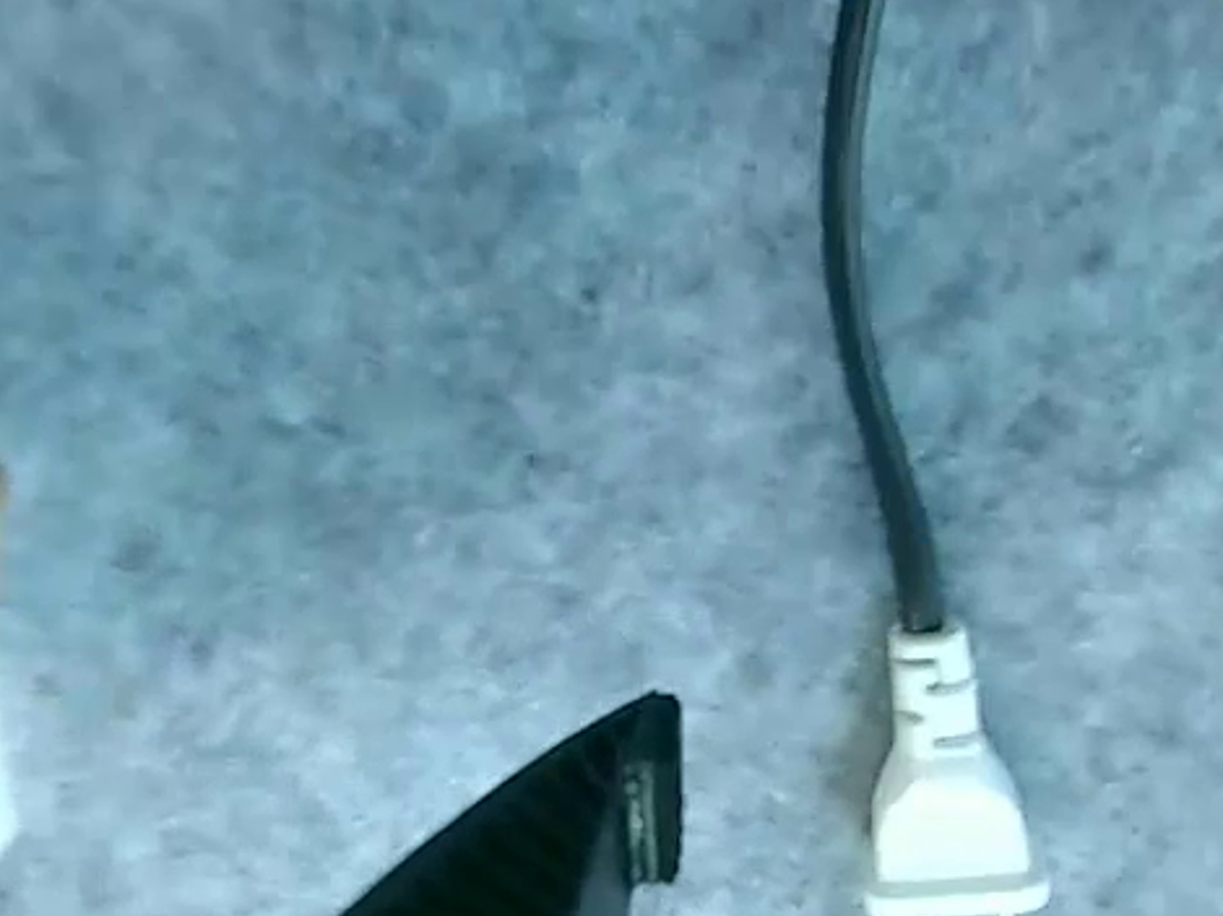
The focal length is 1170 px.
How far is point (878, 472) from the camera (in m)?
0.13
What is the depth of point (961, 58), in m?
0.12
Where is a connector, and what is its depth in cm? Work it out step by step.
Pixel: (951, 841)
Edges: (873, 804), (1021, 804)
Span in the image = 1021 − 873 = 148 px
Physical span ≈ 1.9 cm
Depth = focal length × physical span / span in the image = 1170 × 1.9 / 148 = 15.0 cm
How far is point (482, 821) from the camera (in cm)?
9.9
